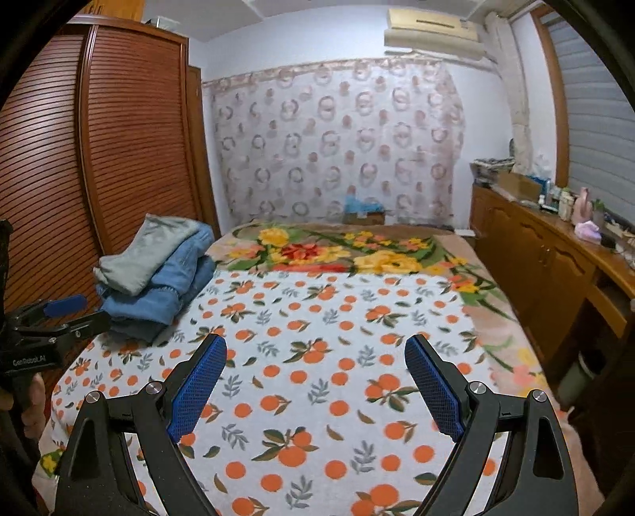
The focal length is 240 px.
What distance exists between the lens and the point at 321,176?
209.6 cm

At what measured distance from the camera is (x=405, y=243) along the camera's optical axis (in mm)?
1314

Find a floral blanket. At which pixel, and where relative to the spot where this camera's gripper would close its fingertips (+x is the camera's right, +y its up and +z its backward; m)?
(337, 246), offset (0.122, 0.176, -1.200)

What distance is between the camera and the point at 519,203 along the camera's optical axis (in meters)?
1.197

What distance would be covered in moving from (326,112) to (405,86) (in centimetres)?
73.4

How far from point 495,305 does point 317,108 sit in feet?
6.475

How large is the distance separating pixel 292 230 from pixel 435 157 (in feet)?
4.561

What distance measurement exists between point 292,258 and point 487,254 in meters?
1.563

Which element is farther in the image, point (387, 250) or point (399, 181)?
point (399, 181)

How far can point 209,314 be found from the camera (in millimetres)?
447

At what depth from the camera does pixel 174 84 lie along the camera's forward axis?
0.921m

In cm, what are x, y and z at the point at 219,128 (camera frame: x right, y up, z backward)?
(-93.7, 142.2, -200.6)

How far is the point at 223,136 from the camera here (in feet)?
6.712

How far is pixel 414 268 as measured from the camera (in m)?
1.077

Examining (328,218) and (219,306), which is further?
(328,218)

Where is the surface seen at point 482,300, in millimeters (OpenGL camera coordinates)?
(657, -110, -805)

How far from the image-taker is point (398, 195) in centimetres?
202.1

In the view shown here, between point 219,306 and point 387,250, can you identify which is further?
point 387,250
